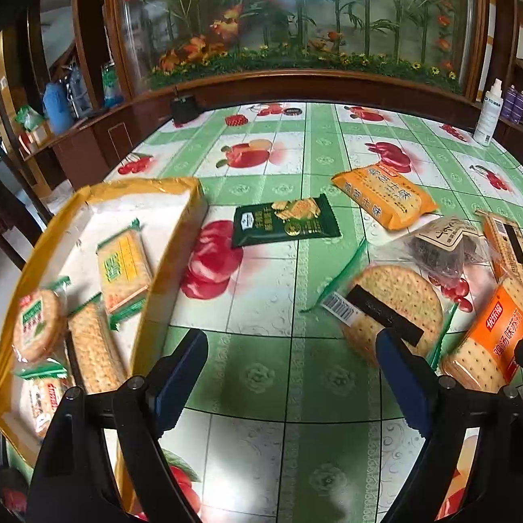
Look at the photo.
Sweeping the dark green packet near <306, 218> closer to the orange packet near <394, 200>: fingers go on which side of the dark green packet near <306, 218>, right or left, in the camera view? left
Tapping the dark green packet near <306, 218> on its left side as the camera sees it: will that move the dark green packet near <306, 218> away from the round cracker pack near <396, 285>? no
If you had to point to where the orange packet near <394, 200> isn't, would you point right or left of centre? left
